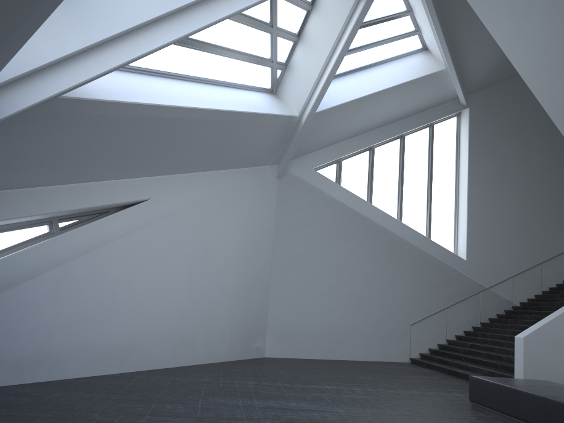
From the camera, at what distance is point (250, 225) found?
1577cm

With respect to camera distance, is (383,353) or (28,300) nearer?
(28,300)

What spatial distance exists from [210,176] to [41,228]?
492 centimetres

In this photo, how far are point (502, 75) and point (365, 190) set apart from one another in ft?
24.3

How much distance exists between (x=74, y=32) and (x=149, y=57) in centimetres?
331

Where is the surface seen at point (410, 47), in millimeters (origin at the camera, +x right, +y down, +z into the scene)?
(4251, -5454, 18215)

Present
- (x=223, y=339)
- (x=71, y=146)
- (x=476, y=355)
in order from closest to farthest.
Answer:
(x=71, y=146) < (x=223, y=339) < (x=476, y=355)

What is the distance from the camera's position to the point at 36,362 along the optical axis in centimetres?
903

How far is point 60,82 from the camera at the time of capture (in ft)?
25.3

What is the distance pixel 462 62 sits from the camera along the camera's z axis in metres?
18.6

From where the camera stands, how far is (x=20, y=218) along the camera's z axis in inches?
358

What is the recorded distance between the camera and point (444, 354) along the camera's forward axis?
1751cm

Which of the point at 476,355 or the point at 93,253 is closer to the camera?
the point at 93,253

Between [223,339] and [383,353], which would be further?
[383,353]

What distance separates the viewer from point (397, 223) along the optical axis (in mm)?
18979

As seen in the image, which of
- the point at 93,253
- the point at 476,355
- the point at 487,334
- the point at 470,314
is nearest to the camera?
the point at 93,253

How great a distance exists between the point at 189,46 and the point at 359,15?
4.32 meters

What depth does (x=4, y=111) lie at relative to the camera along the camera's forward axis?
731cm

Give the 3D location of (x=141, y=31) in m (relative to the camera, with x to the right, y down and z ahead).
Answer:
(-2.15, -2.75, 8.41)

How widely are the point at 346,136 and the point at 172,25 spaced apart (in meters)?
10.6

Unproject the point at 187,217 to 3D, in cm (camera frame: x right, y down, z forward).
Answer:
(-225, 15, 1295)

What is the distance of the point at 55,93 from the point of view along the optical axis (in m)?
7.66

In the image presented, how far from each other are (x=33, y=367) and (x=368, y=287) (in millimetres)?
11577
